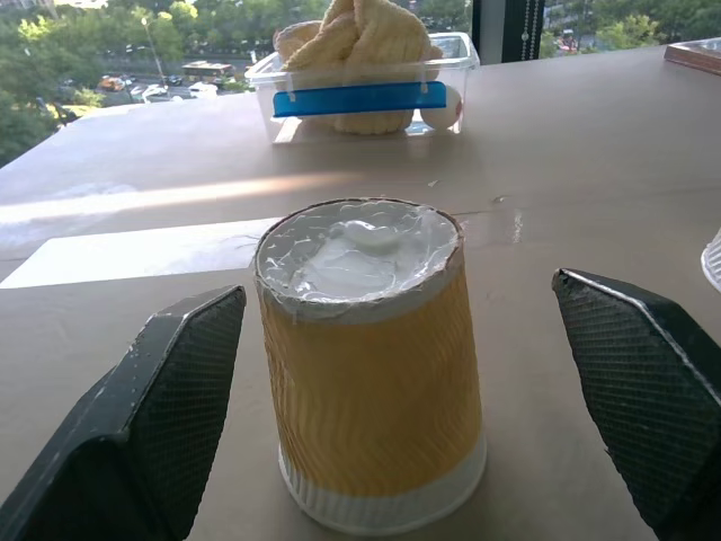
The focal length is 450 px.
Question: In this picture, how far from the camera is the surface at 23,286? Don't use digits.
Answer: twenty-seven centimetres

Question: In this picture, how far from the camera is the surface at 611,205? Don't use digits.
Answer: twenty-eight centimetres

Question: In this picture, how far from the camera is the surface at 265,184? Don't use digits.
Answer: thirty-seven centimetres

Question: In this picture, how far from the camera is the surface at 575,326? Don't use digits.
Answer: nine centimetres

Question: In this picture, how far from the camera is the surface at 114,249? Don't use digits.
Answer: thirty centimetres

